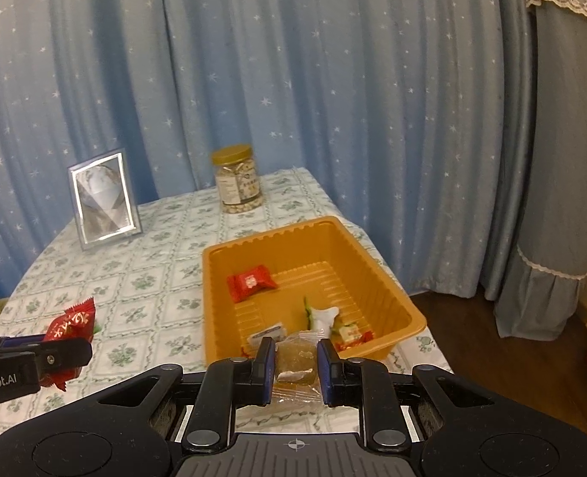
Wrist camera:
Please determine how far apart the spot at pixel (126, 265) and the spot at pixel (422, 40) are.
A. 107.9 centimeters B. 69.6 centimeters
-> A. 107.9 centimeters
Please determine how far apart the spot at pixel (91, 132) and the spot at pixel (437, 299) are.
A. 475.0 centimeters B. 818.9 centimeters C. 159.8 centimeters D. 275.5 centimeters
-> C. 159.8 centimeters
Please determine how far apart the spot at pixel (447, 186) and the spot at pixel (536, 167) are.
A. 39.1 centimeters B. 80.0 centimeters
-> A. 39.1 centimeters
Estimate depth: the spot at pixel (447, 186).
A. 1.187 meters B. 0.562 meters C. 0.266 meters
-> A. 1.187 meters
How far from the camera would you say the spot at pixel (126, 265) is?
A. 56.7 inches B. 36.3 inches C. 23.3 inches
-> C. 23.3 inches
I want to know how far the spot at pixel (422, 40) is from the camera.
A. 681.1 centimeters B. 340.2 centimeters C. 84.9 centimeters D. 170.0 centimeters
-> C. 84.9 centimeters
